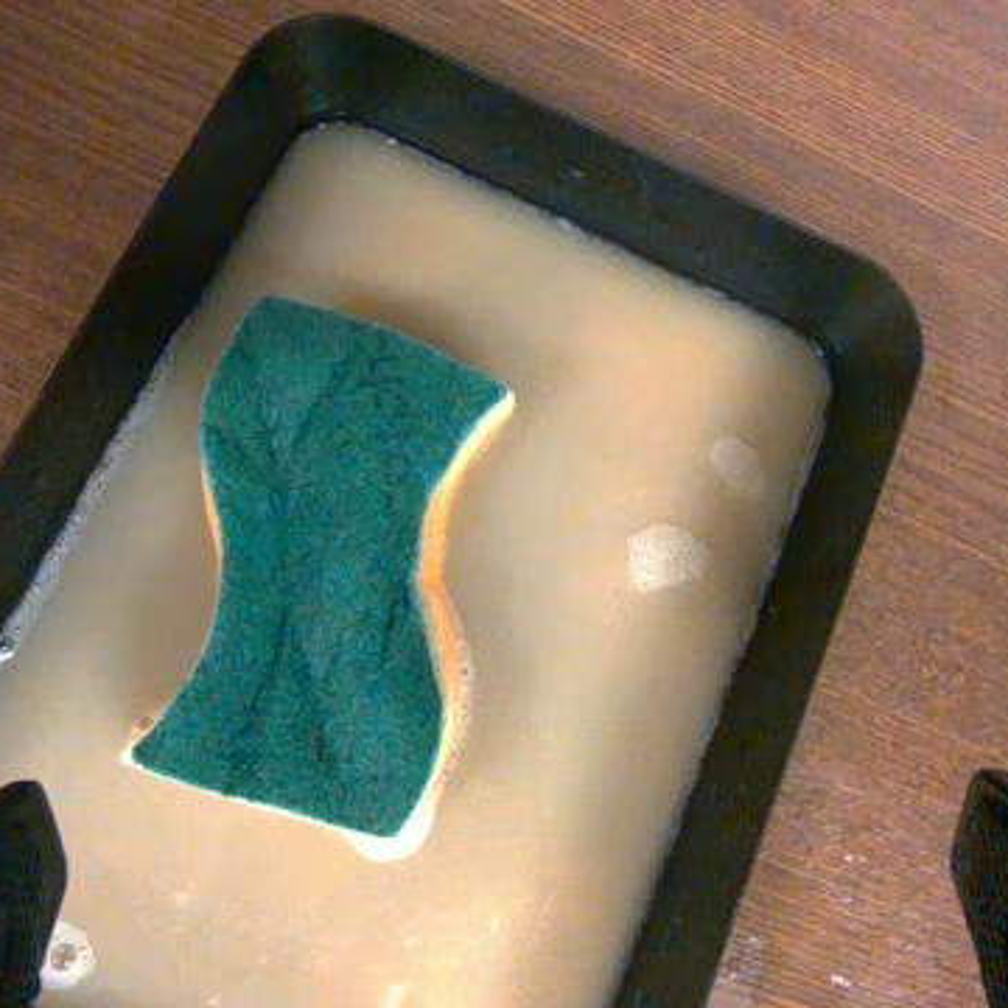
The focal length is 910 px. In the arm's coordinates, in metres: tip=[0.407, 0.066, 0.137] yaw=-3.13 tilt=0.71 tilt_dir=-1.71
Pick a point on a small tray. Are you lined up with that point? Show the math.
Small tray: pixel (329, 71)
Where the gripper would land if lowered straight down: (444, 776)
Gap right in the image ≈ -0.037 m
Gap up in the image ≈ 0.187 m
Image right, in the arm's axes = (cos(yaw), sin(yaw)) = (cos(-3.13), sin(-3.13)) = (-1.000, -0.012)
Image up, in the arm's axes = (-sin(yaw), cos(yaw)) = (0.012, -1.000)
Move = gap right × image right + gap up × image up = -0.037 × (-1.000, -0.012) + 0.187 × (0.012, -1.000) = (0.039, -0.187) m
Goal = tip + move = (0.407, 0.066) + (0.039, -0.187) = (0.446, -0.121) m
Length of the move = √(0.039² + (-0.187)²) = 0.191 m
Lined up (within 0.02 m)? 0.191 ≥ 0.02, so no
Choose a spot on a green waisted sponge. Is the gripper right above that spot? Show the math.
Green waisted sponge: pixel (309, 726)
Where the gripper would land if lowered straight down: (444, 776)
Gap right in the image ≈ -0.030 m
Gap up in the image ≈ 0.010 m
Image right, in the arm's axes = (cos(yaw), sin(yaw)) = (cos(-3.13), sin(-3.13)) = (-1.000, -0.012)
Image up, in the arm's axes = (-sin(yaw), cos(yaw)) = (0.012, -1.000)
Move = gap right × image right + gap up × image up = -0.030 × (-1.000, -0.012) + 0.010 × (0.012, -1.000) = (0.030, -0.010) m
Goal = tip + move = (0.407, 0.066) + (0.030, -0.010) = (0.437, 0.056) m
Length of the move = √(0.030² + (-0.010)²) = 0.032 m
Lined up (within 0.02 m)? 0.032 ≥ 0.02, so no
